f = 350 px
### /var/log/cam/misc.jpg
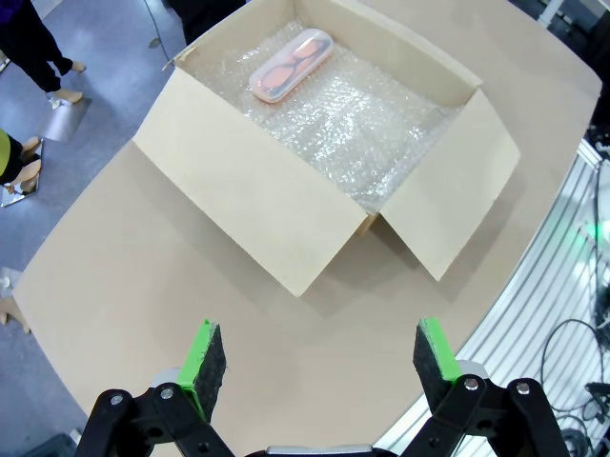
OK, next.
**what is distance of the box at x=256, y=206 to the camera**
About 16.0 inches

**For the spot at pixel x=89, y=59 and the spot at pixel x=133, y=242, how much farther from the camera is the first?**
About 53.6 inches

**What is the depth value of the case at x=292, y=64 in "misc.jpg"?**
About 19.9 inches

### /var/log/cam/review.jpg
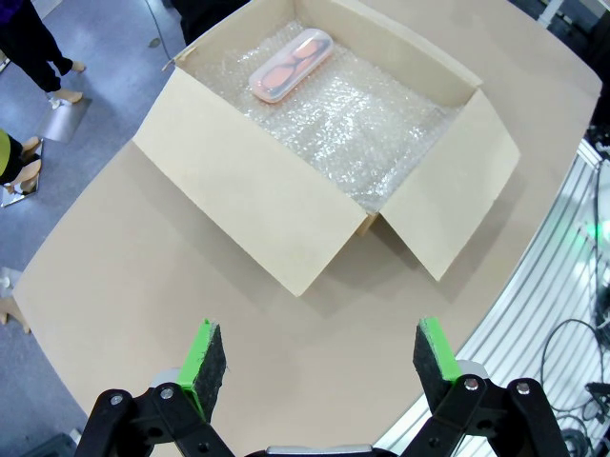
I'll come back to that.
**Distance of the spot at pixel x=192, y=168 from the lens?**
About 16.9 inches

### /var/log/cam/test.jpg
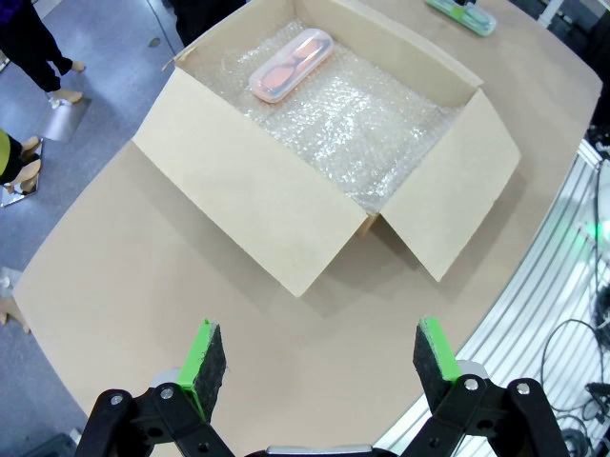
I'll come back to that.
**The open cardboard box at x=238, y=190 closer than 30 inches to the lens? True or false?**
True

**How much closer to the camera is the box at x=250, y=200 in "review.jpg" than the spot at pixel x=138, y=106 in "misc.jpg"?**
50.4 inches

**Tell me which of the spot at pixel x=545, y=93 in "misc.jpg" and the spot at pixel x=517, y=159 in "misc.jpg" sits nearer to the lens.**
The spot at pixel x=517, y=159 in "misc.jpg"

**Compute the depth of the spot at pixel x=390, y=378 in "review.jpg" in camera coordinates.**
About 16.7 inches

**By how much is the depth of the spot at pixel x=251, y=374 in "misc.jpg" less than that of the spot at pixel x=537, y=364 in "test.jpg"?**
4.5 inches

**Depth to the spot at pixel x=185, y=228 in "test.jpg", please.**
About 18.9 inches

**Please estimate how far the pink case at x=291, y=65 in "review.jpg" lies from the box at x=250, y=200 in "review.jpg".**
About 9.9 inches

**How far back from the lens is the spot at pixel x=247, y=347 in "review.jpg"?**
About 17.3 inches

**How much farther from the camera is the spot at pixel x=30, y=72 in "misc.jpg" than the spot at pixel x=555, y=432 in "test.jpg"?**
48.8 inches

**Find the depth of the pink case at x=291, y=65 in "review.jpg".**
About 19.9 inches

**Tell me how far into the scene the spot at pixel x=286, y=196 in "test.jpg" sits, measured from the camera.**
About 15.5 inches

